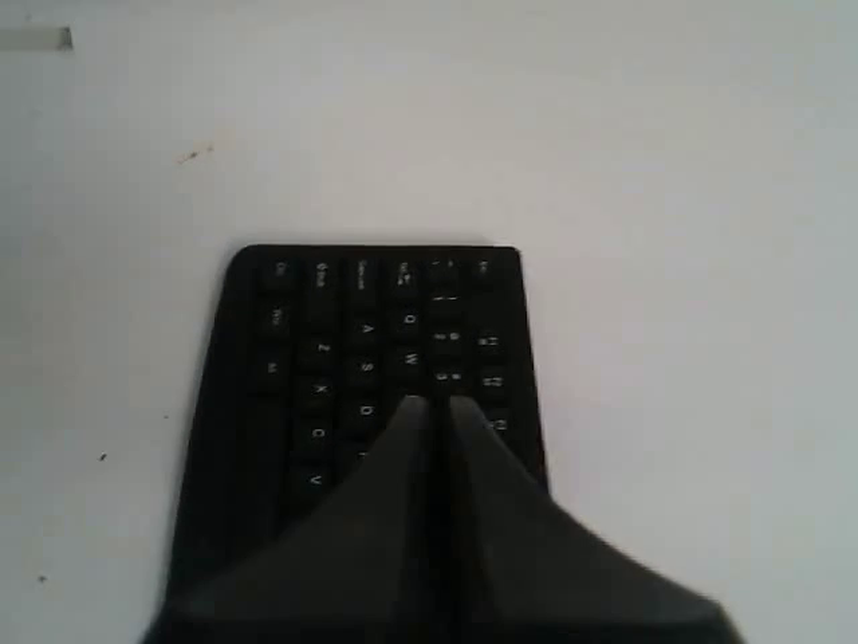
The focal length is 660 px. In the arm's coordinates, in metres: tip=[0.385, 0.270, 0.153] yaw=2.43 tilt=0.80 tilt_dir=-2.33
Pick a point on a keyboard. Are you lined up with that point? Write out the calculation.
Keyboard: pixel (353, 336)
Spot straight below the gripper: (400, 550)
Error right in the picture ≈ -0.023 m
Error up in the picture ≈ 0.085 m
Picture right, in the arm's axes = (cos(yaw), sin(yaw)) = (cos(2.43), sin(2.43)) = (-0.757, 0.653)
Picture up, in the arm's axes = (-sin(yaw), cos(yaw)) = (-0.653, -0.757)
Move = error right * picture right + error up * picture up = -0.023 * (-0.757, 0.653) + 0.085 * (-0.653, -0.757) = (-0.038, -0.079) m
Goal = tip + move = (0.385, 0.270) + (-0.038, -0.079) = (0.347, 0.191) m
Distance to move = sqrt((-0.038)^2 + (-0.079)^2) = 0.088 m
Lined up (within 0.02 m)? 0.088 >= 0.02, so no
